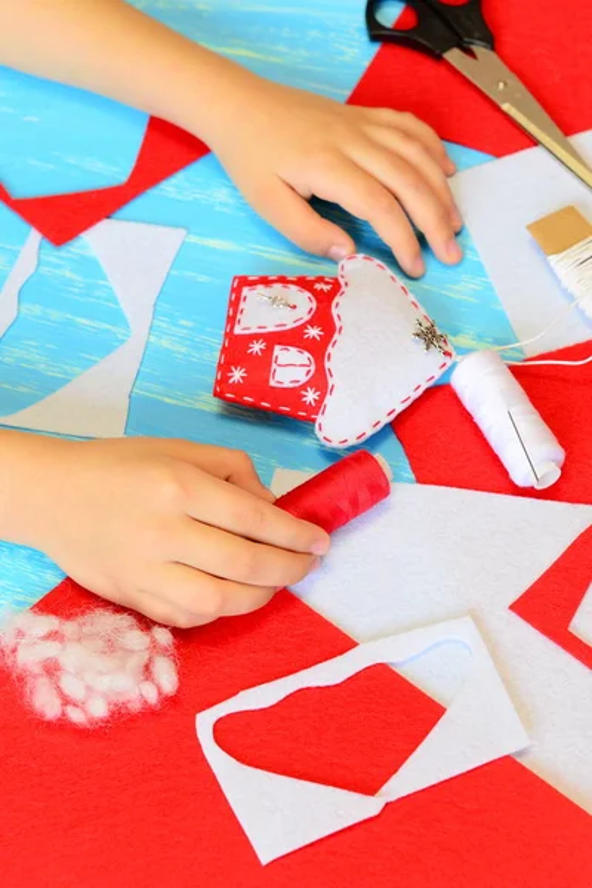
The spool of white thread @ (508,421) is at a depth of 25 inches.
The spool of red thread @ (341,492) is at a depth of 25 inches.
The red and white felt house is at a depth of 26 inches.
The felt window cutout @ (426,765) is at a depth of 23 inches.
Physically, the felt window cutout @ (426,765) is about 5 inches in length.
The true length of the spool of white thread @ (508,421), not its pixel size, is 3 inches.
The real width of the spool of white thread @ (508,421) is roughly 1 inch.
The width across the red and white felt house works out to 3 inches.
